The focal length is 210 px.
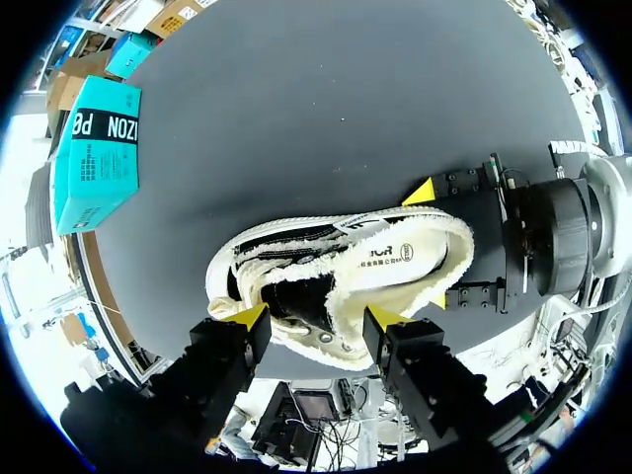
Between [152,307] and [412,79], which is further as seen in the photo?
[152,307]

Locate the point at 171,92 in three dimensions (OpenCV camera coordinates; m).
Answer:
(-0.238, -0.228, 0.216)

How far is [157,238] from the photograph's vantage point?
0.26m

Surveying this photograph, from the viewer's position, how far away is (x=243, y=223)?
223mm

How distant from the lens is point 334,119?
0.613ft

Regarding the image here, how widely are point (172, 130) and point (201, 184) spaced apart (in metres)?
0.11

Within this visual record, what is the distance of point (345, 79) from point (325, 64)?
0.104 ft

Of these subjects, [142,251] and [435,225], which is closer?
[435,225]

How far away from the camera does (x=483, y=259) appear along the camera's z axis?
0.583ft

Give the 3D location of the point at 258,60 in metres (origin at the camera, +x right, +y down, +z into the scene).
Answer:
(-0.075, -0.215, 0.187)

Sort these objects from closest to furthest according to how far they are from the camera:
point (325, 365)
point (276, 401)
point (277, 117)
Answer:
point (277, 117), point (325, 365), point (276, 401)

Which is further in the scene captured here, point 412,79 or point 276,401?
point 276,401

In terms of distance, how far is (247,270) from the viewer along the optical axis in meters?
0.15

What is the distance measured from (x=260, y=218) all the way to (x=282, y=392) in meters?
1.44

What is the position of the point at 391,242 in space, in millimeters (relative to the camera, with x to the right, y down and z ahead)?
(59, 8, 161)

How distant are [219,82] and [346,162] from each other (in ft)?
0.67

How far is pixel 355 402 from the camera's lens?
0.85m

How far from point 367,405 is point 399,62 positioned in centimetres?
124.8

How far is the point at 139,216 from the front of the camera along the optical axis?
0.865ft

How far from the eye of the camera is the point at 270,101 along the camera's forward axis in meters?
0.20

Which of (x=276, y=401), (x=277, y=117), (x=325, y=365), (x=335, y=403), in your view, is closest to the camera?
(x=277, y=117)

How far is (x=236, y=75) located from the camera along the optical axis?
0.640ft

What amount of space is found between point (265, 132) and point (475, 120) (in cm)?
23.5
